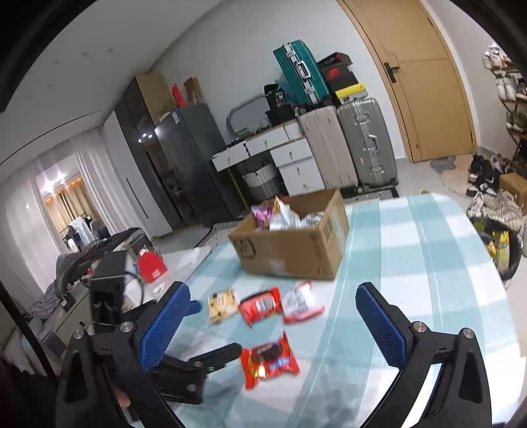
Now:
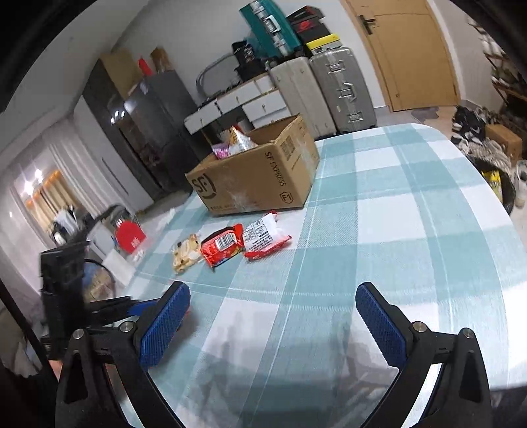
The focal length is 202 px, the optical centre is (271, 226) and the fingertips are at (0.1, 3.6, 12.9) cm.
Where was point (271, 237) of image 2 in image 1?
[307, 306]
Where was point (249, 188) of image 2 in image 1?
[288, 258]
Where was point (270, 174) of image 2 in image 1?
[310, 252]
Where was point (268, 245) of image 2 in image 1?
[305, 313]
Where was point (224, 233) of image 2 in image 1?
[263, 296]
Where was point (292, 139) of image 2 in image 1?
[331, 219]
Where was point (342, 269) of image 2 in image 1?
[364, 336]
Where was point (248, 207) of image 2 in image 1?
[284, 273]
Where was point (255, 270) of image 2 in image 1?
[290, 332]
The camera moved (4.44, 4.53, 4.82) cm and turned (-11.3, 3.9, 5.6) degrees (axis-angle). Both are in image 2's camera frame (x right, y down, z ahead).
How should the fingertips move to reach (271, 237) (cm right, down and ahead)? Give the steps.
In image 1: (307, 306)
Lens distortion: too large to triangulate
Depth ≈ 26.7 cm
Right of the camera ≈ -0.1 cm
Down from the camera ≈ 1.3 cm
Offset = (right, down, depth) − fingertips = (-0.1, 1.3, 26.7) − (0.1, 3.6, 12.9) = (-0.2, -2.3, 13.8) cm
Is that point where the fingertips would close? no
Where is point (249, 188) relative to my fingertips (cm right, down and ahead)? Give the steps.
In image 1: (288, 258)
Lens distortion: small
Corrected for the turn = (288, 258) rotated by (11.3, -3.9, -5.6) degrees = (275, 217)
Shift in y = 217 − 188 = 29 px
Pixels from centre = 217 − 226 = -9 px
Depth = (focal length × move down − pixels from centre × move ahead) / shift = (202 × 4.53 − (-9) × 4.82) / 29 = (915.06 − (-43.38)) / 29 = 958.44 / 29 = 33.0 cm
Right of the camera ≈ -3.7 cm
Down from the camera ≈ -6.4 cm
Offset = (right, down, depth) − fingertips = (-3.7, -6.4, 33.0) − (0.1, 3.6, 12.9) = (-3.8, -10.0, 20.1) cm
Is that point where the fingertips would close? no
